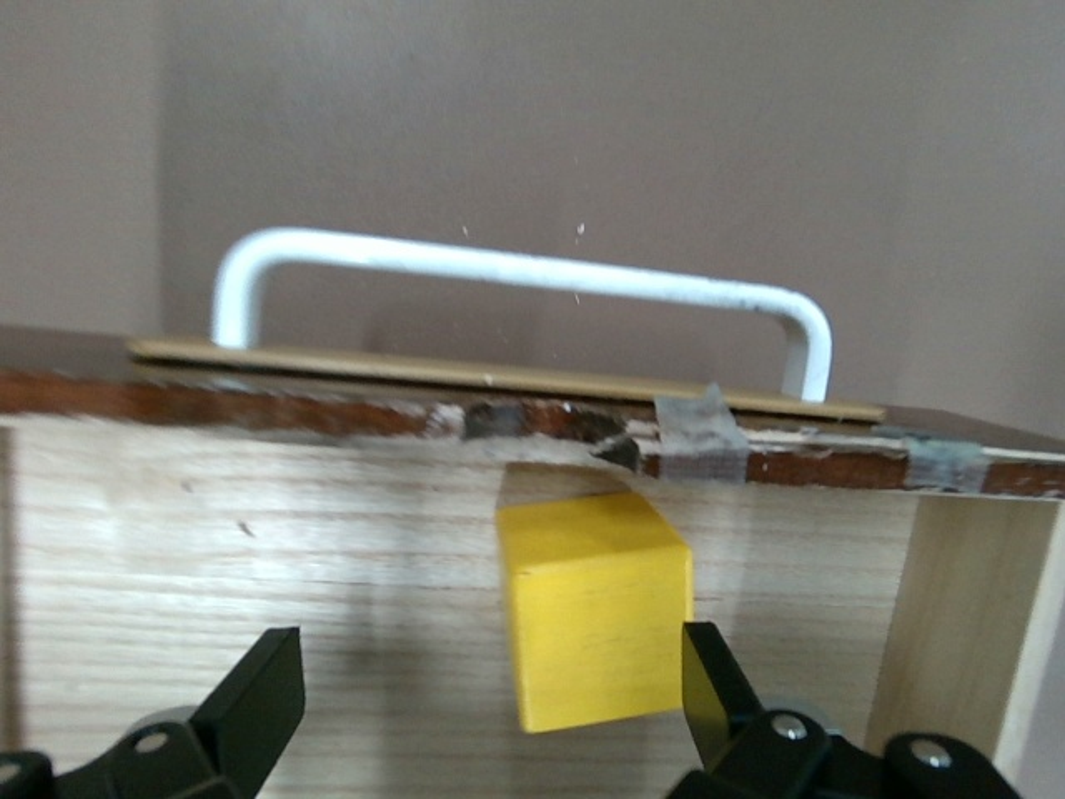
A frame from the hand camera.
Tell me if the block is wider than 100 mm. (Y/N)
N
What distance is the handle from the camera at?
157 mm
